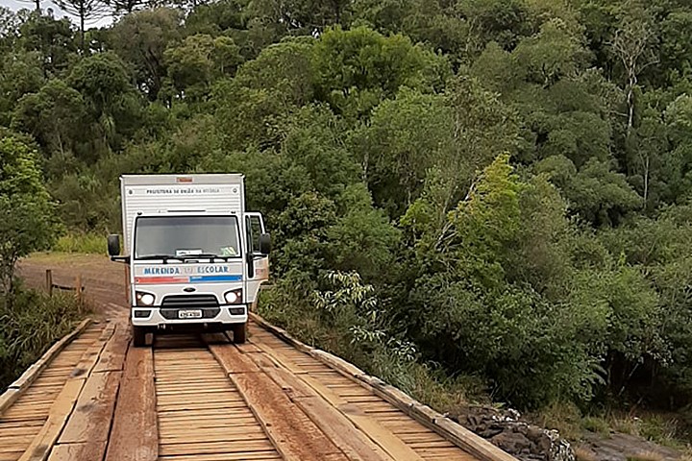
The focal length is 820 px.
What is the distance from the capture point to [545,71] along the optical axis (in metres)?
46.9

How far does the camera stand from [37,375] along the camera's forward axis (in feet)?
32.4

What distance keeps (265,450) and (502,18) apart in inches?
1948

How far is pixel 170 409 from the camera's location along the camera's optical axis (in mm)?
7586

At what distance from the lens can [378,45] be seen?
33.4m

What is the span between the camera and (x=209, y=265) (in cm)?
1191

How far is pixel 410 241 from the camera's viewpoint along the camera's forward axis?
2511cm

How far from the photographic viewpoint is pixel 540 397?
25.4m

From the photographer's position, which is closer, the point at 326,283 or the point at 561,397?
the point at 326,283

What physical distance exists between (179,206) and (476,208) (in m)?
12.5

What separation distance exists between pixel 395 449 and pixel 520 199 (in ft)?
71.0

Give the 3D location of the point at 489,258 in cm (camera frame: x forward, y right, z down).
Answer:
(2514, 442, 87)

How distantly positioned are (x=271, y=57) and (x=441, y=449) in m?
28.7

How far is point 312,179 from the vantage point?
23.6m

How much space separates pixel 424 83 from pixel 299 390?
25930 millimetres

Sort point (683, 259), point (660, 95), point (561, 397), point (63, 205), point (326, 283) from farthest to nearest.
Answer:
point (660, 95) > point (63, 205) > point (683, 259) > point (561, 397) > point (326, 283)

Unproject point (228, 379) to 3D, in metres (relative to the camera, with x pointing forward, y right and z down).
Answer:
(9.27, -1.34, 1.70)

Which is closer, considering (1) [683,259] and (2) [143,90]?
(1) [683,259]

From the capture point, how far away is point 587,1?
5547cm

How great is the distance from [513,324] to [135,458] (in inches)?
746

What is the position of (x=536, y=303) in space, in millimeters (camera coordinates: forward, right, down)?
(25266, 5904, 2275)

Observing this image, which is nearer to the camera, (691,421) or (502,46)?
(691,421)

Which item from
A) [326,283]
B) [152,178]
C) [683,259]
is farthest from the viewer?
[683,259]
